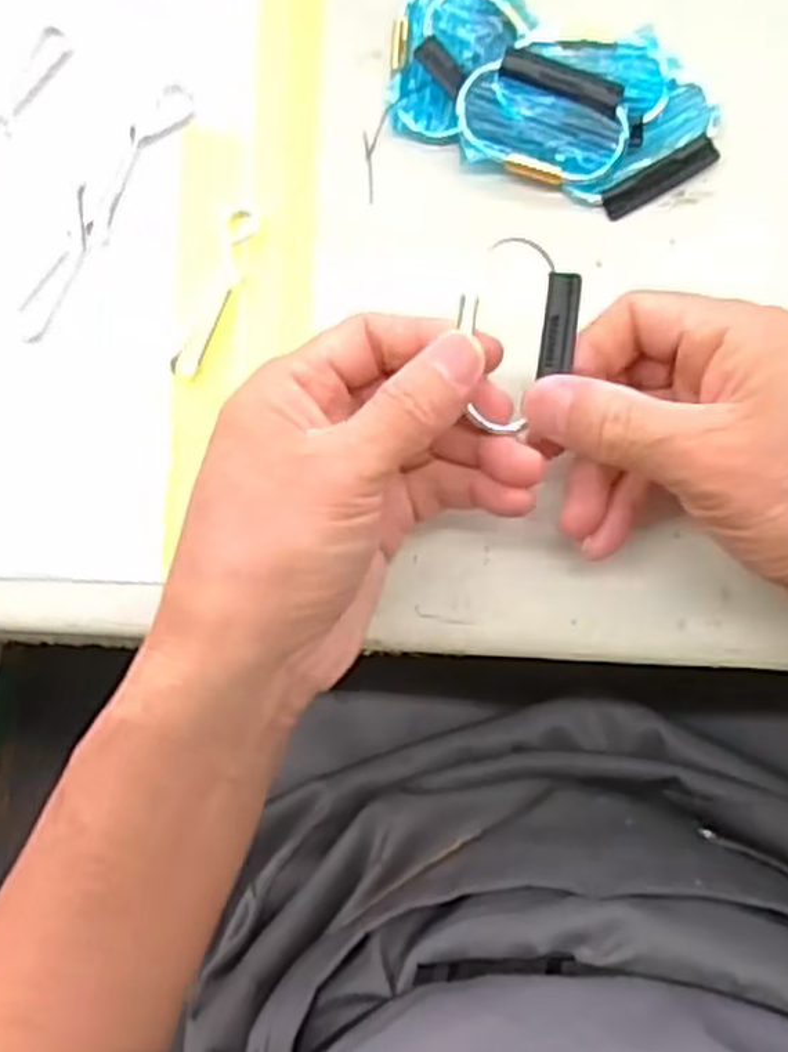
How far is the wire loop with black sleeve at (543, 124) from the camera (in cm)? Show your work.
Opposite edges: (463, 85), (626, 147)
Physical size ≈ 6.0 cm
Size in the image = sqrt((626 - 463)^2 + (147 - 85)^2) = 174 px
Focal length ≈ 980 px
Depth = focal length * physical size / size in the image = 980 * 6.0 / 174 = 33.8 cm
